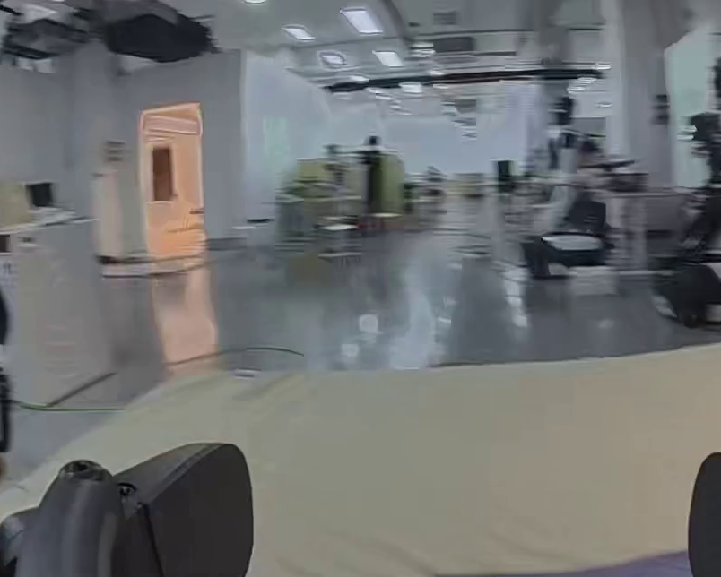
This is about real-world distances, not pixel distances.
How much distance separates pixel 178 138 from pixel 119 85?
1.323 meters

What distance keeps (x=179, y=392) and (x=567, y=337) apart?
2.152 m

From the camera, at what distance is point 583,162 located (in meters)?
3.809

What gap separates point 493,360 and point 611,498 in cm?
189.3

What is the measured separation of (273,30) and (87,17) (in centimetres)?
286.0

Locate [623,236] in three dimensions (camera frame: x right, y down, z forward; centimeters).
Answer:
(230.3, -43.7, 403.6)

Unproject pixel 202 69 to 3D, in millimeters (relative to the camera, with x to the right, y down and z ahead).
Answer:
(-2391, -3025, 6709)

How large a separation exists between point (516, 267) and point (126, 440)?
4236mm

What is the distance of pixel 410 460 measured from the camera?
805 millimetres

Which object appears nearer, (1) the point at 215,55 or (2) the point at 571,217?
(2) the point at 571,217

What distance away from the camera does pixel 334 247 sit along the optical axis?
618.1 centimetres

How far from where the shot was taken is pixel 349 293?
436.8 cm

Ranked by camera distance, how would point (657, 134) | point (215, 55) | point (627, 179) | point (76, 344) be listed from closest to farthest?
1. point (76, 344)
2. point (627, 179)
3. point (657, 134)
4. point (215, 55)

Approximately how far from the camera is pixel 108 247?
6902 mm

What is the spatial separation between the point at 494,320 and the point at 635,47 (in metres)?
4.369

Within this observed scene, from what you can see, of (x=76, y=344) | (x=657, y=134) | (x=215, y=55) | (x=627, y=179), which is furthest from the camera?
(x=215, y=55)

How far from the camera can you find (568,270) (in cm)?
376.9

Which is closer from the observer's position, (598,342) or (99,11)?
(598,342)

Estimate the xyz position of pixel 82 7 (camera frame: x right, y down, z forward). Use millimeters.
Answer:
(-4204, -3751, 5956)

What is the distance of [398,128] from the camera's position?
7.225m

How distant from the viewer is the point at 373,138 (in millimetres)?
7324

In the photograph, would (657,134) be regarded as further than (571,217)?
Yes

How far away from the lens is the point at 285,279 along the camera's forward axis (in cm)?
517.4
